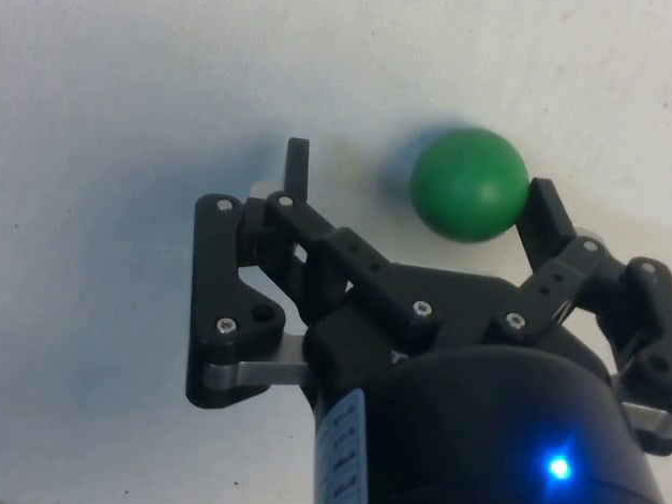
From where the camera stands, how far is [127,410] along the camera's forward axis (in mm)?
362

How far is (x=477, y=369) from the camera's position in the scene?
0.387ft

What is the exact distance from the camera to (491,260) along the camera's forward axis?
0.968 feet

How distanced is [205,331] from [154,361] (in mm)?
210

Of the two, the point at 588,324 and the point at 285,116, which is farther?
the point at 588,324

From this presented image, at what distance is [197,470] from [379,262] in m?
0.29

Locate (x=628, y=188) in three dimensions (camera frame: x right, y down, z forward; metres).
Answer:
(0.121, -0.026, 0.272)

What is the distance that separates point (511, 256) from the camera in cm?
29.4

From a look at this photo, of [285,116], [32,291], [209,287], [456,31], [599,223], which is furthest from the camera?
[32,291]

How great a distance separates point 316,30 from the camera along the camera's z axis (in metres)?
0.23

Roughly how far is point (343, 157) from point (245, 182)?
0.139ft

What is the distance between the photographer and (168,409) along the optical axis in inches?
14.21

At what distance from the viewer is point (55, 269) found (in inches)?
11.83

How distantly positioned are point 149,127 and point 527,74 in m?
0.14

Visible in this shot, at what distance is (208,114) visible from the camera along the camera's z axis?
25.3cm

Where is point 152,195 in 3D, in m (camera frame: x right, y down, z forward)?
(-0.077, -0.024, 0.276)

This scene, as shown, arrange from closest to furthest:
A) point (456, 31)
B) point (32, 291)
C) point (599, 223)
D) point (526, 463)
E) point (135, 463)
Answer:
point (526, 463) → point (456, 31) → point (599, 223) → point (32, 291) → point (135, 463)

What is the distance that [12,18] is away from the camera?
0.23 metres

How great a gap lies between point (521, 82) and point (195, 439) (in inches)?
10.39

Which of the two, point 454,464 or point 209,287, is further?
point 209,287

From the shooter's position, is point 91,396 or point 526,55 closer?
point 526,55

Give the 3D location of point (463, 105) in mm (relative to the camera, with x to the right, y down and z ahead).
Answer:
(48, -56, 249)

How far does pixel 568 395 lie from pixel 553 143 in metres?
0.17
